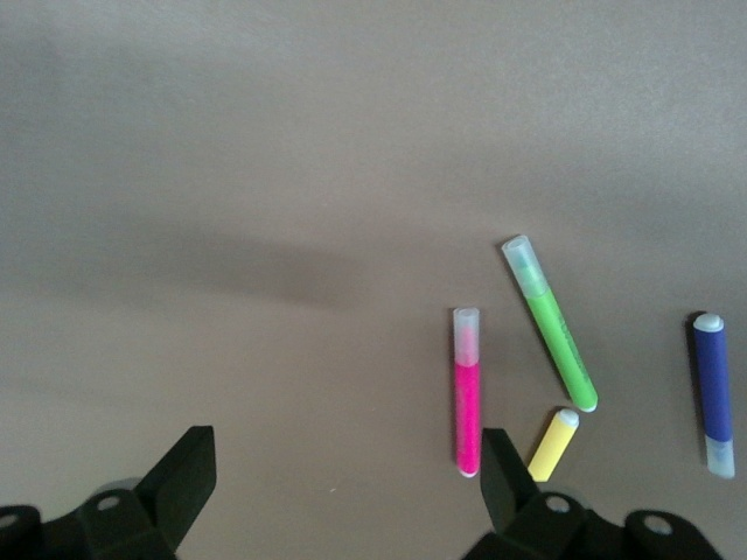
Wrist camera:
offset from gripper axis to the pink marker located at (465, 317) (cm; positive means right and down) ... [+6.4, -3.2]
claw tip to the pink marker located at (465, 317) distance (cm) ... 13.5
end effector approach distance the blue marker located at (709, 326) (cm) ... 10.7
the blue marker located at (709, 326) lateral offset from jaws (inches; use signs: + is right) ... +8.2
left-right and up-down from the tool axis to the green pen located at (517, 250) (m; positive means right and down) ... [+0.089, -0.074]
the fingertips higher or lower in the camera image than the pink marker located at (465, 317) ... lower
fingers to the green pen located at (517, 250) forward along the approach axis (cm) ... 9.6
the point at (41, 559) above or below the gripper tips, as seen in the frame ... below
